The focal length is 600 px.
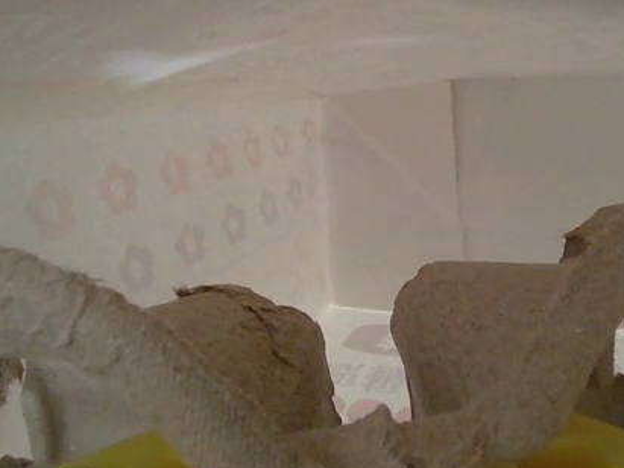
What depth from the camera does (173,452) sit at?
72 mm

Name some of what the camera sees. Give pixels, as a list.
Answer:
- brown pulp carrier [226,335]

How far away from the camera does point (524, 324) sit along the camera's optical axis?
0.221 feet

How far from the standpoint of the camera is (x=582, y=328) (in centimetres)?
5.9

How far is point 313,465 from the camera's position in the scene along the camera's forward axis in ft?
0.20

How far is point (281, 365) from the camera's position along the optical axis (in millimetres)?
81

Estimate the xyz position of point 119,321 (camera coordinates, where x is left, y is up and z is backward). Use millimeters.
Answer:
(18, -8, -60)

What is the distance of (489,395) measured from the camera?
62mm

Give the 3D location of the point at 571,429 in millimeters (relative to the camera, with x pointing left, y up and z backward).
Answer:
(-31, -23, -71)

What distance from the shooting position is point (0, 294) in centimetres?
6.1

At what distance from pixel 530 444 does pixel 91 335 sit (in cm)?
4.4

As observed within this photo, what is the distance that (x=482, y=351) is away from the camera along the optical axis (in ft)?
0.23
